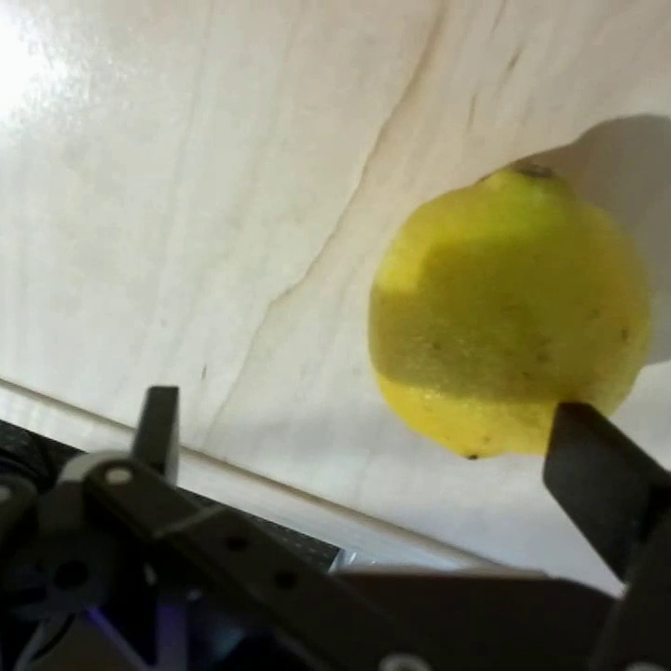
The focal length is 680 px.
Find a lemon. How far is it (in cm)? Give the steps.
Location: (506, 308)
Edges: (380, 389), (631, 242)
Size in the image = √((631 - 380)² + (389 - 242)²) = 291 px
Physical size ≈ 6.9 cm
Depth = focal length · physical size / size in the image = 680 · 6.9 / 291 = 16.1 cm
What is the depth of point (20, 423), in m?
0.282
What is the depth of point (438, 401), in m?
0.173
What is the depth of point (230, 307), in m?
0.238
